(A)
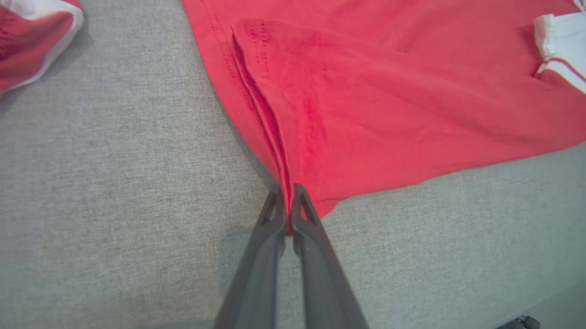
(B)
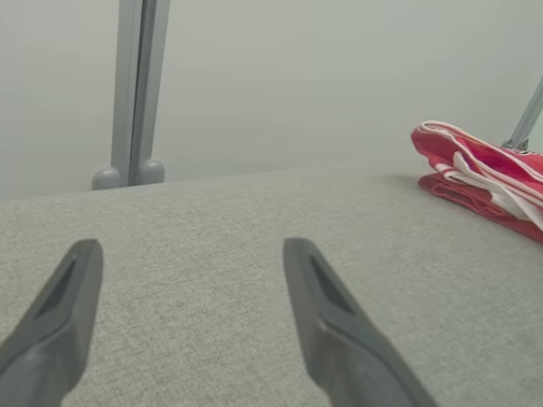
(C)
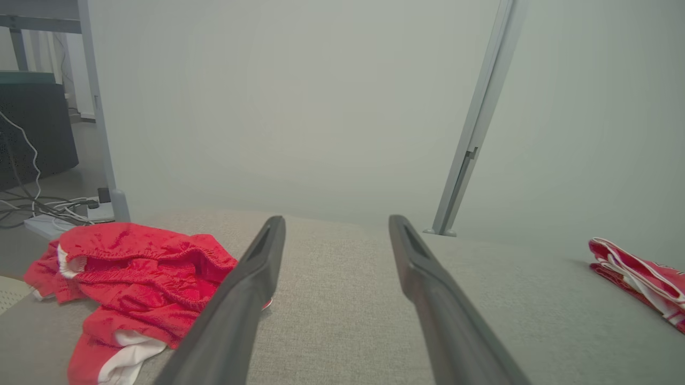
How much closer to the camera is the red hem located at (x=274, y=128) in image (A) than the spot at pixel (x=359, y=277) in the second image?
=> 148 mm
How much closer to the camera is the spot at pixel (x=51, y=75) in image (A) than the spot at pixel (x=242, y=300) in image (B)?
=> 109 mm
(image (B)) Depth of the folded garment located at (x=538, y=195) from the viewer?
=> ~364 mm
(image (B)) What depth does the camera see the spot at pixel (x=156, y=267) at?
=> ~239 mm
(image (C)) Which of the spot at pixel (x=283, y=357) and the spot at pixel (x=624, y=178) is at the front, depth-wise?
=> The spot at pixel (x=283, y=357)
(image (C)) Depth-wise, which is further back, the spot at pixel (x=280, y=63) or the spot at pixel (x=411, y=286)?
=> The spot at pixel (x=280, y=63)
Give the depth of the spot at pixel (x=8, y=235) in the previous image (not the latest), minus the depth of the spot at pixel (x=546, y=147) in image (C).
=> -492 mm
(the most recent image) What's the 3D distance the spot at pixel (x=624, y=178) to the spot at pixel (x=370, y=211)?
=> ~757 mm
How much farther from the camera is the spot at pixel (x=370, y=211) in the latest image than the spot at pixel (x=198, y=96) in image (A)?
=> 674 mm
